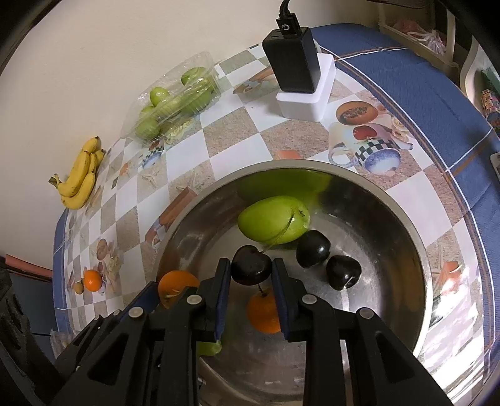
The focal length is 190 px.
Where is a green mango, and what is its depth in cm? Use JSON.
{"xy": [264, 220], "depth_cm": 13.7}
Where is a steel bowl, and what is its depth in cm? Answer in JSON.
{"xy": [257, 368], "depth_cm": 13.2}
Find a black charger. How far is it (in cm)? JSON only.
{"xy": [290, 66], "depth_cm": 13.4}
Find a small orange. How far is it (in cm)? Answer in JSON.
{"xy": [172, 284], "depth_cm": 13.3}
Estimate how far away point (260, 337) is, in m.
0.142
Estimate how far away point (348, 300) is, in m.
0.124
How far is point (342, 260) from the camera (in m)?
0.120
